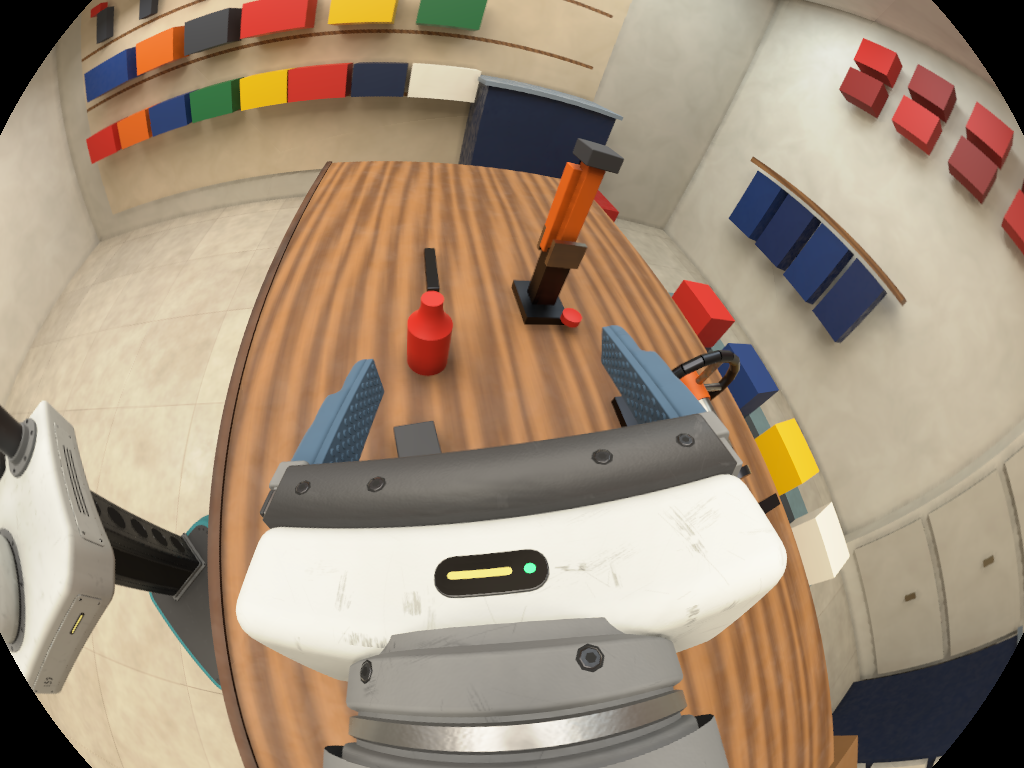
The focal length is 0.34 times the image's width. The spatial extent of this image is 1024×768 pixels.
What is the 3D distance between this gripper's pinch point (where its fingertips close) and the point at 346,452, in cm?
7.9

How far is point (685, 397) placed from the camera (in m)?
0.105

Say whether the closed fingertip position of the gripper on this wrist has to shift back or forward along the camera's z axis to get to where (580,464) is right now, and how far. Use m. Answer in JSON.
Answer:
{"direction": "back", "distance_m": 0.093}

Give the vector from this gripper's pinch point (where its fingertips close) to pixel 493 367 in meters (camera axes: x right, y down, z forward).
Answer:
(-0.017, -0.013, 0.349)

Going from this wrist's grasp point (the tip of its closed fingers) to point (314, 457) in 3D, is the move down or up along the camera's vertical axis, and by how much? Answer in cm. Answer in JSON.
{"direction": "down", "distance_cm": 3.6}

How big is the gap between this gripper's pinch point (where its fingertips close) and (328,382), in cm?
35.8

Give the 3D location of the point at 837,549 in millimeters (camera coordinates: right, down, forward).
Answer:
(860, 437, 535)

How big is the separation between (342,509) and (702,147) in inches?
154.00

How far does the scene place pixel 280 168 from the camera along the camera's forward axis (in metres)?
1.890

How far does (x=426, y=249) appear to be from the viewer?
0.625m

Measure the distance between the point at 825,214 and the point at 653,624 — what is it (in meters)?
2.745

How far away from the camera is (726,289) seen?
8.782 ft

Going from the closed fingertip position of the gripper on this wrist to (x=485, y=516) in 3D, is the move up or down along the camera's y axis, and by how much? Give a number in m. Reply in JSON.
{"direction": "down", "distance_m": 0.037}

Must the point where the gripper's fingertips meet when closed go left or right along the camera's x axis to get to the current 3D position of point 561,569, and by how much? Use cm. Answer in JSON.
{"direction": "right", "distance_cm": 1.9}

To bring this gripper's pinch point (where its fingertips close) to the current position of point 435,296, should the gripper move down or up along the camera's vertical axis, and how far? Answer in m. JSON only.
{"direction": "up", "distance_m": 0.095}

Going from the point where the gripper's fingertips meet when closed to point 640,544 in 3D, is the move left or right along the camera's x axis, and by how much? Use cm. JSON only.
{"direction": "right", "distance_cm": 3.3}

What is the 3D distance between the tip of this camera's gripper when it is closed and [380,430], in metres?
0.300

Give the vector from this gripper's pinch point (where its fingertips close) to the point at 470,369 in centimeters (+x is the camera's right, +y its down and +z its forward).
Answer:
(-5.0, -0.9, 33.6)

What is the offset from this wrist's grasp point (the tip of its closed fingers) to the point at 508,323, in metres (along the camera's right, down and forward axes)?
(0.005, -0.091, 0.412)

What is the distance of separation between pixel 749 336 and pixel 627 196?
5.837ft
